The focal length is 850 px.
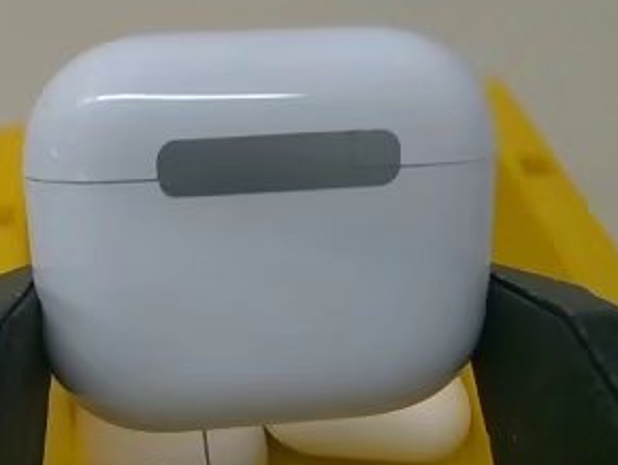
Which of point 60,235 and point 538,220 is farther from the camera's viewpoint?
point 538,220

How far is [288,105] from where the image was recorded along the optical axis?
0.082m

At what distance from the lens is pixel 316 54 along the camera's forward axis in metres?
0.085

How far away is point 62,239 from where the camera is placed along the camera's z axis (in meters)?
0.082

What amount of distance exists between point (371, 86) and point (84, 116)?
0.028 metres

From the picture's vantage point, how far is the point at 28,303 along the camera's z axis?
0.275ft

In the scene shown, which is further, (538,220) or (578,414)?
(538,220)

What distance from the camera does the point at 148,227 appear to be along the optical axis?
0.268 feet

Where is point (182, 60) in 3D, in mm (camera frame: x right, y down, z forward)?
(-13, -17, 83)

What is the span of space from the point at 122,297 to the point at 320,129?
2.6cm

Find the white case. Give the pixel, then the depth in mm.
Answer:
(256, 222), 83 mm

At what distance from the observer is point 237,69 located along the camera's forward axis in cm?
8.3

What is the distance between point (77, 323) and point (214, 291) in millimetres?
14

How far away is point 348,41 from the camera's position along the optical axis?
8.7cm

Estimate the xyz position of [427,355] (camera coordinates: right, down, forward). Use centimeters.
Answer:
(1.2, 1.3, 8.8)

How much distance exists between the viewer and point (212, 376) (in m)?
0.085

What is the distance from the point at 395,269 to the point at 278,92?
0.021 m
